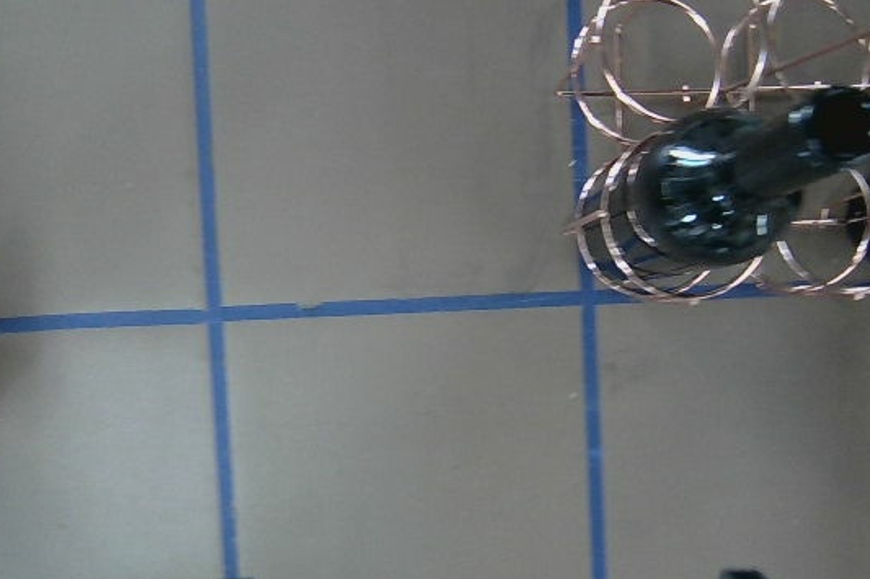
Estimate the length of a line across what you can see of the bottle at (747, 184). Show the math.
Physical size ≈ 6.5 cm
Opposite edges: (733, 109), (760, 255)
Apparent size = √((760 − 733)² + (255 − 109)²) = 148 px
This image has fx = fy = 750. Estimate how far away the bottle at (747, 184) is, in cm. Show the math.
Depth = focal length × physical size ÷ apparent size = 750 × 6.5 ÷ 148 = 32.9 cm
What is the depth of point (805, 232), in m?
0.496
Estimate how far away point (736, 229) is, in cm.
32.6
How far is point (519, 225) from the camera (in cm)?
49.3
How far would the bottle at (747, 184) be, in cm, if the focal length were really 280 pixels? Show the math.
Depth = focal length × physical size ÷ apparent size = 280 × 6.5 ÷ 148 = 12.3 cm
